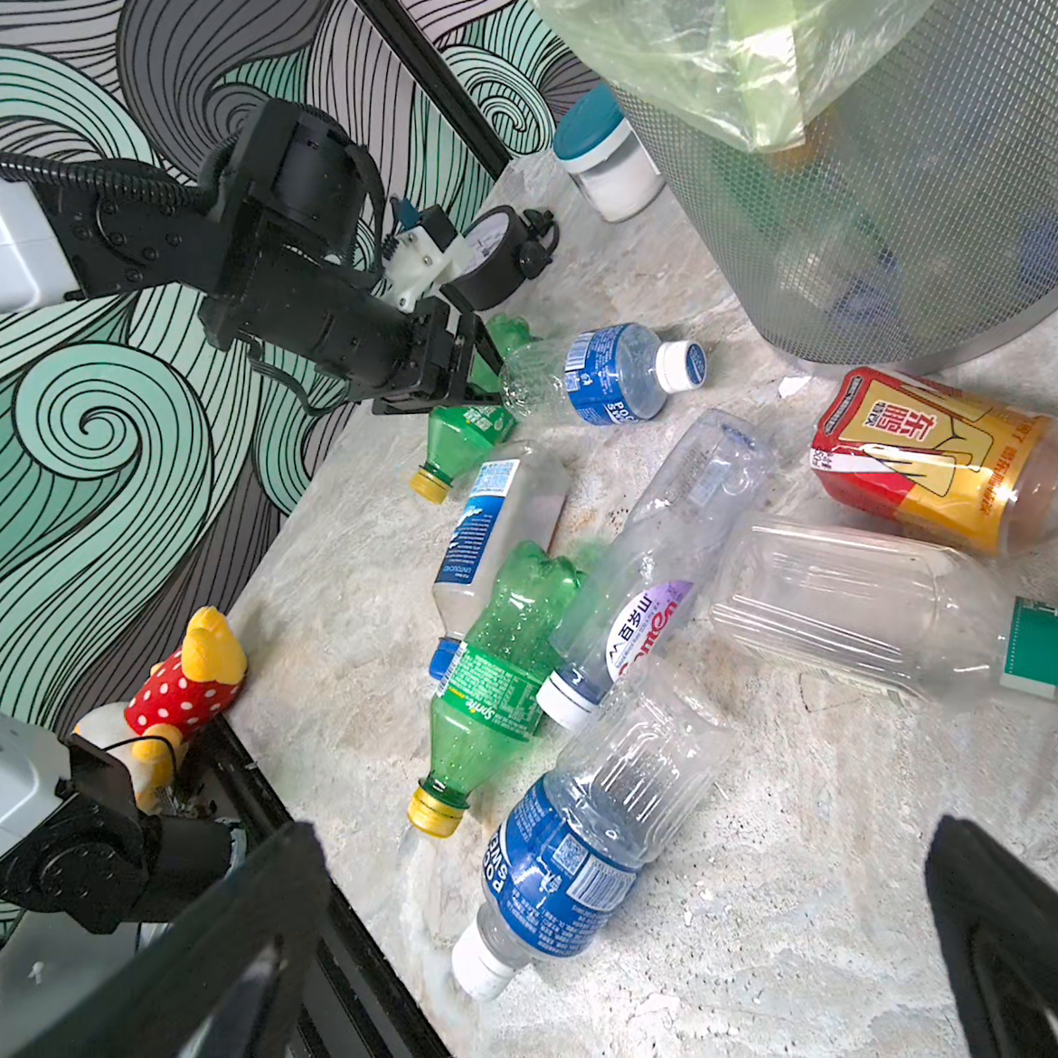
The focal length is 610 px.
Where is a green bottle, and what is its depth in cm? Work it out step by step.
Position in the image: (486, 705)
Edges: (450, 672), (540, 718)
Size in pixels = √((540 - 450)² + (718 - 672)²) = 101 px
Physical size ≈ 5.7 cm
Distance = focal length × physical size / size in pixels = 610 × 5.7 / 101 = 34.4 cm
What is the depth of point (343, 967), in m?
0.372
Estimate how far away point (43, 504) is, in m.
0.592
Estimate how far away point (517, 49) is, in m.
0.707
